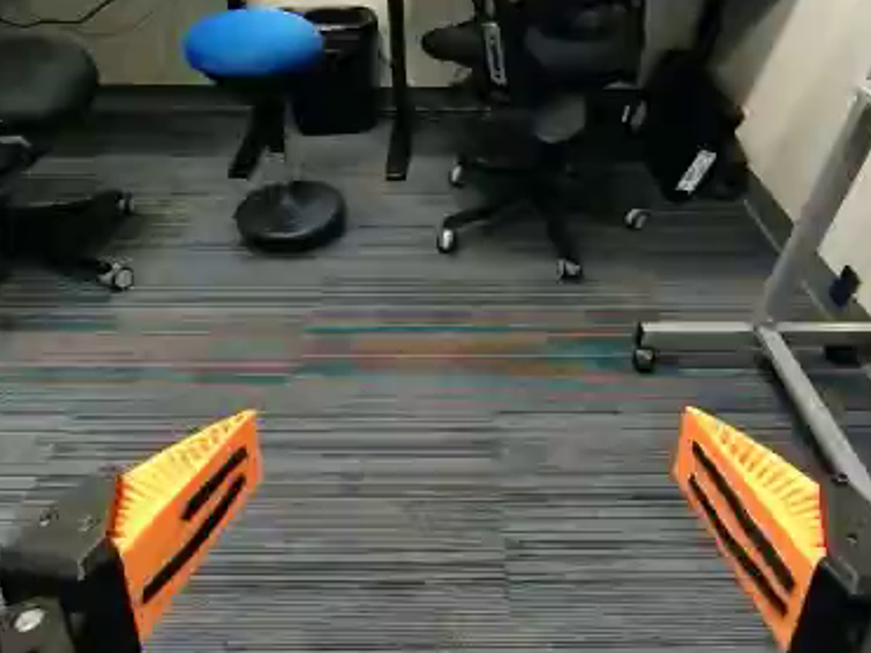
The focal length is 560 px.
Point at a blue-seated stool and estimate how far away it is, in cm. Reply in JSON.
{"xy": [259, 52], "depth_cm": 127.1}
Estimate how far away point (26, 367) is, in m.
1.311
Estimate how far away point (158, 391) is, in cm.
127.2
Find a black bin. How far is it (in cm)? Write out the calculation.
Pixel: (336, 97)
Endpoints: (336, 8), (336, 132)
Apparent size = 132 - 8 = 124 px
Physical size ≈ 45.5 cm
Distance from the camera = focal length · physical size / apparent size = 560 · 45.5 / 124 = 205.5 cm
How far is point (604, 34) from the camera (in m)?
1.328
